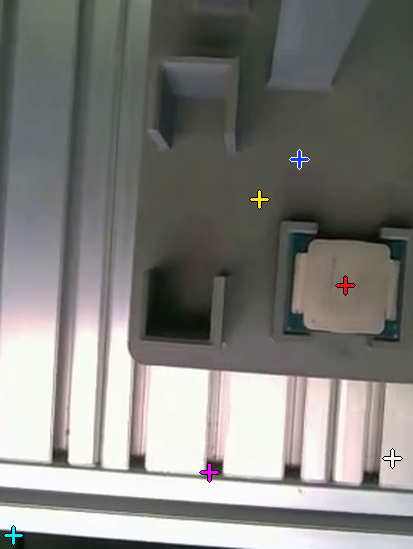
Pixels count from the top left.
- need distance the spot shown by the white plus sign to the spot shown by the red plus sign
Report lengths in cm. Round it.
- 10 cm
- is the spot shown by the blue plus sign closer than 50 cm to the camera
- yes
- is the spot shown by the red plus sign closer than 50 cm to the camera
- yes
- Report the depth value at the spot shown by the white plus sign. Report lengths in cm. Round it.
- 29 cm
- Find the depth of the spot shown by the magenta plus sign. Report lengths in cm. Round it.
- 29 cm
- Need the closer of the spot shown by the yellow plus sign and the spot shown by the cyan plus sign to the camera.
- the spot shown by the yellow plus sign
